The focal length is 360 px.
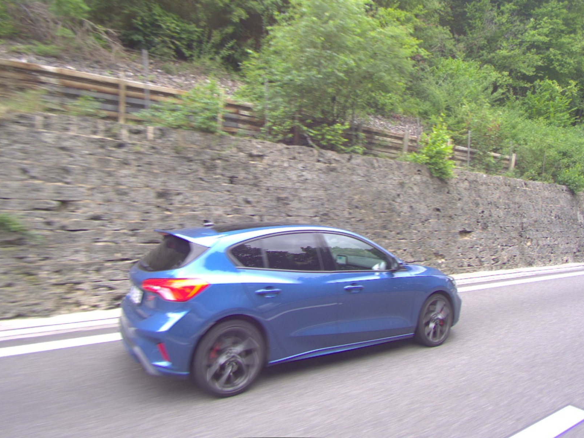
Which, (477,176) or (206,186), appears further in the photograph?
(477,176)

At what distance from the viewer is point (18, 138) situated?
5.36 m

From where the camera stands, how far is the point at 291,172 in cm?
797

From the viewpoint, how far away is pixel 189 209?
6.54 meters

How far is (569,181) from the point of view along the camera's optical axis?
1558 centimetres

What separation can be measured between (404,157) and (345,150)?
2261 mm

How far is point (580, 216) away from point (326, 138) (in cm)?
1337

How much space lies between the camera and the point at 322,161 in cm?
856

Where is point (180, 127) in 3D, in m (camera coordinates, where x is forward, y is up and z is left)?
(7.48, 1.85, 2.34)

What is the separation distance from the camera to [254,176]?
7422mm

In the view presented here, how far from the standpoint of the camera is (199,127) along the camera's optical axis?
7.27 meters

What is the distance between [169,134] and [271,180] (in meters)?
2.23

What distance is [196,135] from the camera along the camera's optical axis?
697 centimetres

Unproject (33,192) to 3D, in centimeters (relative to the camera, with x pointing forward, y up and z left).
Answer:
(536, 39, 393)

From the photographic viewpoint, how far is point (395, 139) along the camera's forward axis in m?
11.3

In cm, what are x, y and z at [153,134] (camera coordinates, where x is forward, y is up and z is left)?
(657, 151, 256)

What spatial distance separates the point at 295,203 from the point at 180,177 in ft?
8.25

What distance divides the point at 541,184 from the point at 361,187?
9.91 metres

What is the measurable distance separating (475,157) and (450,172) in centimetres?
286

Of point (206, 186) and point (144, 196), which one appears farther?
point (206, 186)

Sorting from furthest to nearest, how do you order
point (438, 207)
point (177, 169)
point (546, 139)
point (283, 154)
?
point (546, 139) > point (438, 207) > point (283, 154) > point (177, 169)

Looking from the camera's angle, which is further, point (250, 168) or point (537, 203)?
point (537, 203)

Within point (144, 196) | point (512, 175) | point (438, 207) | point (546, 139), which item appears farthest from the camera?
point (546, 139)
